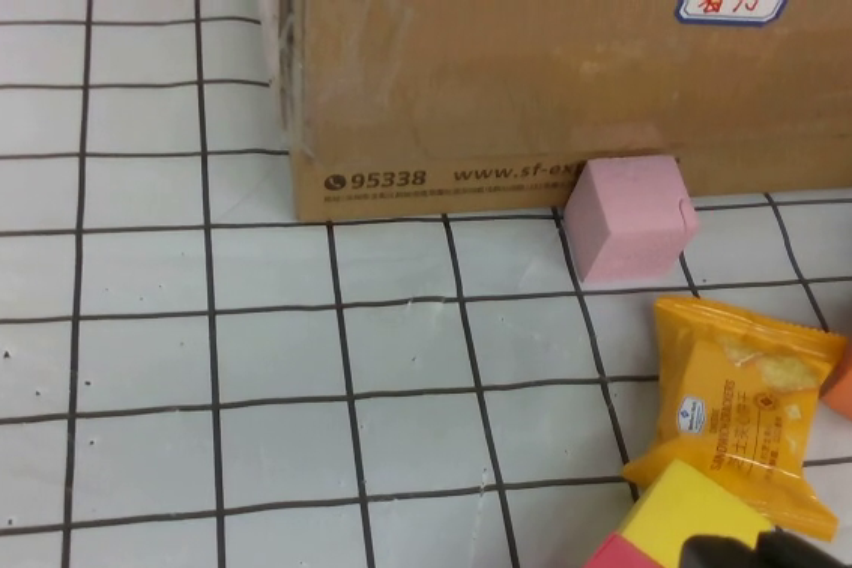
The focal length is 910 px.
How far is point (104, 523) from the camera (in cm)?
31.1
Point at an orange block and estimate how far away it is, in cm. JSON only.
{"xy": [851, 391], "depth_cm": 35.6}
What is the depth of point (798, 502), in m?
0.316
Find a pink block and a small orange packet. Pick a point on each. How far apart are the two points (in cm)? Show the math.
Pink block: at (630, 214), depth ≈ 35.9 cm
Small orange packet: at (744, 374), depth ≈ 33.3 cm
Gap in the image plane ≈ 7.2 cm
Depth gap = 35.9 − 33.3 = 2.6 cm
Total distance = √(gap in the image plane² + depth gap²) = √(7.2² + 2.6²) = 7.7 cm
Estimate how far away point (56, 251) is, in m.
0.367
